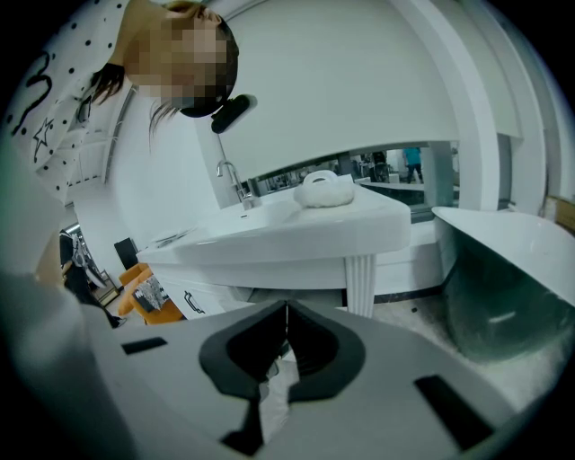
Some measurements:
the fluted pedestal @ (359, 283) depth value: 20.3 cm
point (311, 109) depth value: 59.7 cm
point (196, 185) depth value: 79.5 cm
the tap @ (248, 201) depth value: 66.1 cm
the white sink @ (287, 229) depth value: 16.2 cm
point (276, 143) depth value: 72.7 cm
